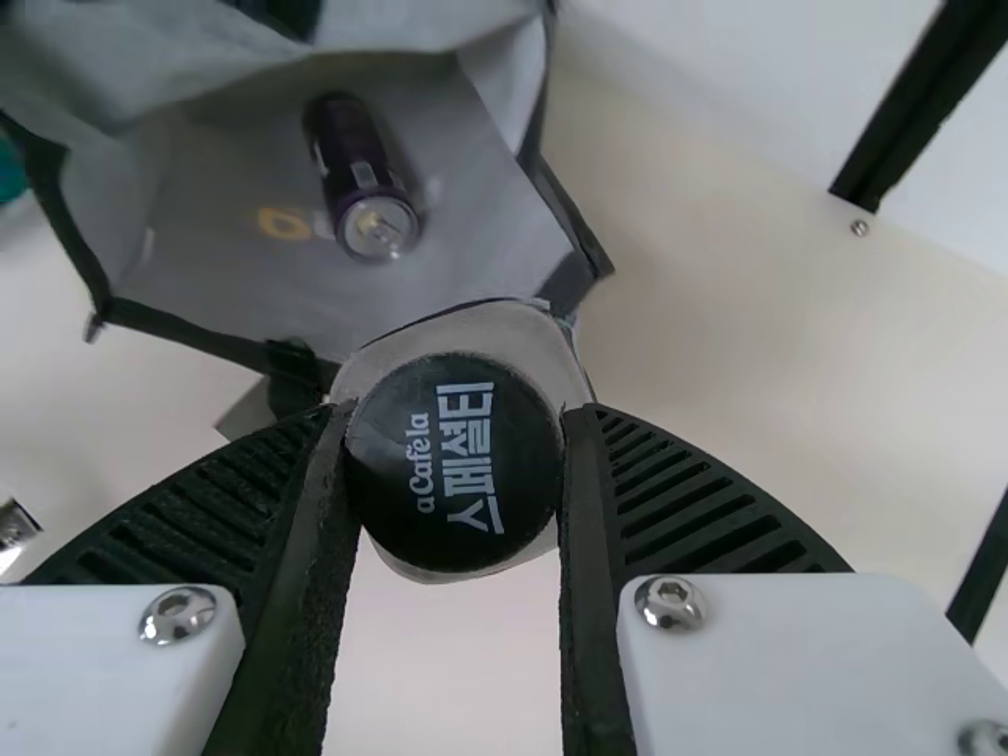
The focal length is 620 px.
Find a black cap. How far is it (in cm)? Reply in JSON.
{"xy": [452, 440], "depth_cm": 10.4}
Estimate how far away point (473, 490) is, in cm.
10.5
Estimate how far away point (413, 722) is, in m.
0.358
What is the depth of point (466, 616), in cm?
38.0
